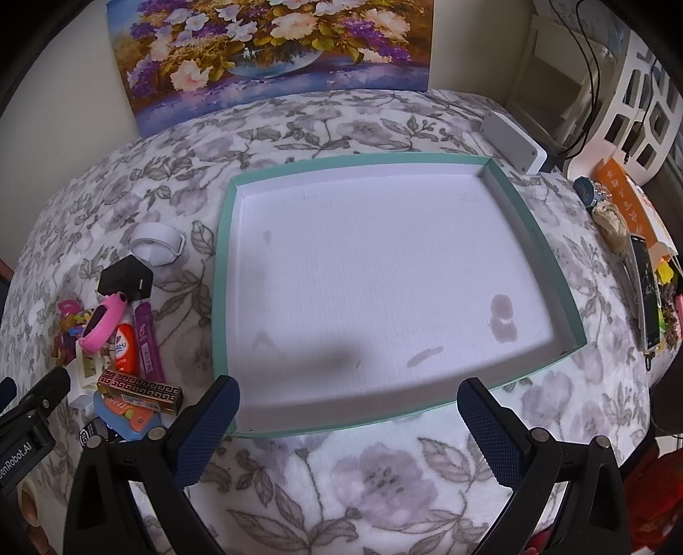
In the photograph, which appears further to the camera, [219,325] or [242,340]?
[242,340]

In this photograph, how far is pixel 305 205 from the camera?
0.788 feet

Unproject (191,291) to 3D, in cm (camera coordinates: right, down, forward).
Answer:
(-14.0, -0.9, 20.9)

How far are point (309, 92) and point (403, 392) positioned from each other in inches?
19.27

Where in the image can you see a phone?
(647, 295)

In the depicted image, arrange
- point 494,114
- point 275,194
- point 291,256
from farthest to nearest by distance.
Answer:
point 494,114
point 275,194
point 291,256

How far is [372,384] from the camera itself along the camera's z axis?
17.7 cm

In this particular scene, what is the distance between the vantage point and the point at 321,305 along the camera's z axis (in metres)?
0.200

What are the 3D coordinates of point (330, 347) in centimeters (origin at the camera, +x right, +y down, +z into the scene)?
(-1.1, 3.4, 18.7)

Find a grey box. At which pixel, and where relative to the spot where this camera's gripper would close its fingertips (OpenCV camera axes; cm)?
(512,141), offset (23.6, -26.3, 13.7)

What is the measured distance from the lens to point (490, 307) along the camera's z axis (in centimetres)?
19.9

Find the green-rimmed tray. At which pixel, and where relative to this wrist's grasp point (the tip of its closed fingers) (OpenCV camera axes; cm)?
[222,256], offset (-10.0, -7.2, 6.3)

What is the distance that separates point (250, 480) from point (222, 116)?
0.515 m

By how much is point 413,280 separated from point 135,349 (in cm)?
25.2

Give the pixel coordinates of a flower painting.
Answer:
(273, 56)

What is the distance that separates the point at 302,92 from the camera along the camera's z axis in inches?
14.23

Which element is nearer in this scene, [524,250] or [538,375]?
[538,375]

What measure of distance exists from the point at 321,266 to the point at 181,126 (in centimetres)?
44.6

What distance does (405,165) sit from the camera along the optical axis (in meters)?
0.247

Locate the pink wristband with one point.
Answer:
(105, 320)

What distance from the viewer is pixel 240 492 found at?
14.3 cm

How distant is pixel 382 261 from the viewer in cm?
21.5
